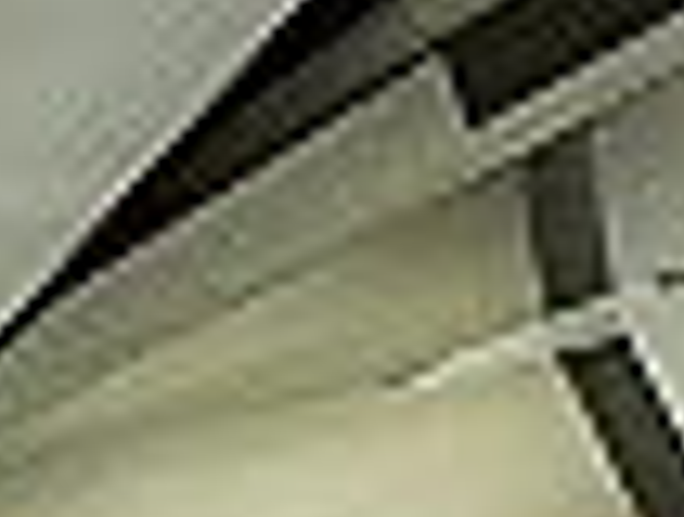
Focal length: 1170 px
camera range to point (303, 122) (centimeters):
46
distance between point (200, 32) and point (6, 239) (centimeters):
14
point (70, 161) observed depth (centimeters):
45
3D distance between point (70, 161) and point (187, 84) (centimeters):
6
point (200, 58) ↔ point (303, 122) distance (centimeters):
6
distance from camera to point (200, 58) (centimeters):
42
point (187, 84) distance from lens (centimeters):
43
